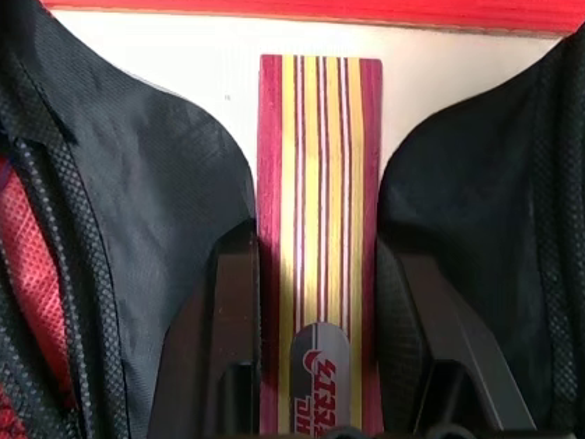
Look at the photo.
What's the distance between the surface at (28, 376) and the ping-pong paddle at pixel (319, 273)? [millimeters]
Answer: 70
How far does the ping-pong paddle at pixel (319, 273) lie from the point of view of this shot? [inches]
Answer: 4.8
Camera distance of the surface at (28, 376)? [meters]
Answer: 0.126
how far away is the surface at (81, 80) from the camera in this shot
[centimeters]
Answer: 12.5
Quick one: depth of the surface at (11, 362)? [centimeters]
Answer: 12.5
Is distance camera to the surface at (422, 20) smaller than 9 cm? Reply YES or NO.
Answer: NO
